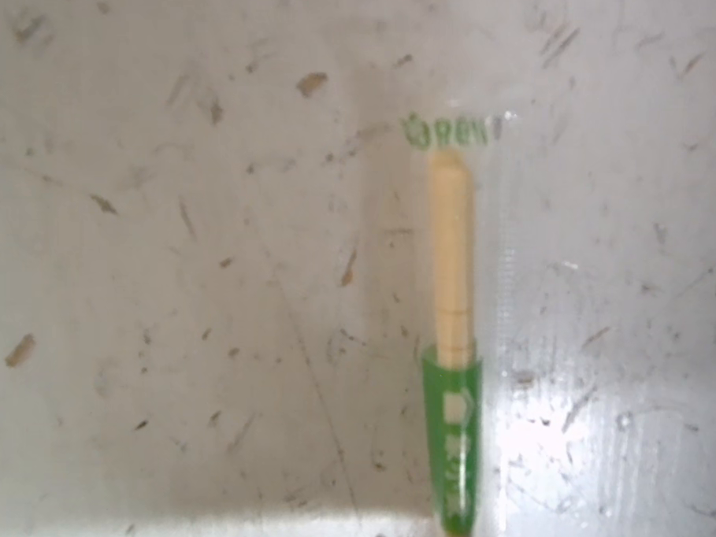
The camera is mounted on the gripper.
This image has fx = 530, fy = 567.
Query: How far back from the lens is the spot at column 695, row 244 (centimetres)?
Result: 8.9 centimetres
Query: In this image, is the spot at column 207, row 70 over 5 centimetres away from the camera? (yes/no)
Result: yes
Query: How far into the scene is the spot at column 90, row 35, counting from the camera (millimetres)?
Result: 87 millimetres
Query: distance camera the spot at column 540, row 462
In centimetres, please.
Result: 10.3 centimetres
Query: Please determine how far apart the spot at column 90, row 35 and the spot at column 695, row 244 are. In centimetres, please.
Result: 10.5 centimetres
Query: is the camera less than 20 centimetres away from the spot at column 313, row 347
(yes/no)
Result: yes
